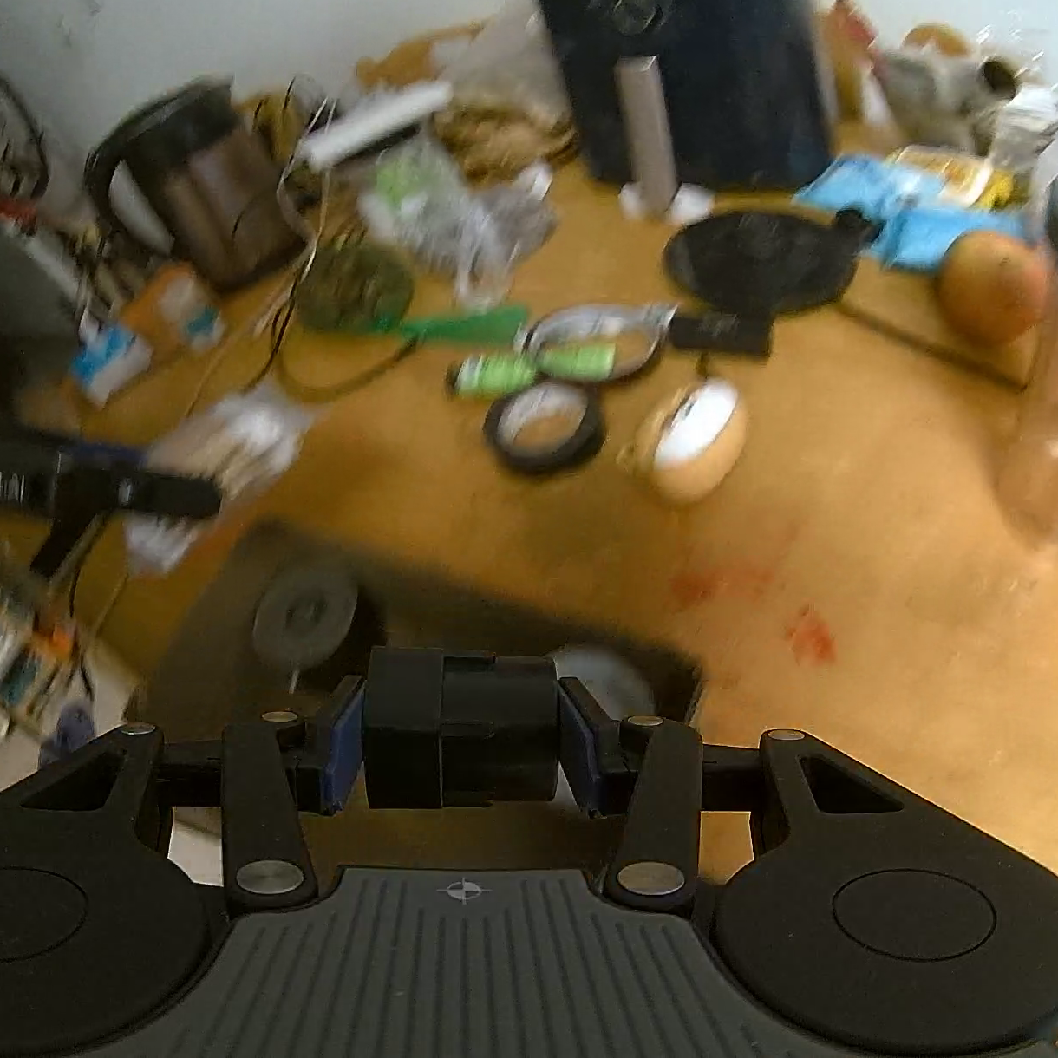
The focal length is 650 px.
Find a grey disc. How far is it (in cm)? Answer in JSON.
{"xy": [306, 615], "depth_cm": 30.9}
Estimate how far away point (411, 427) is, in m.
0.446
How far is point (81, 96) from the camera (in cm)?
123.8
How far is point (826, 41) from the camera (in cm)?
46.9
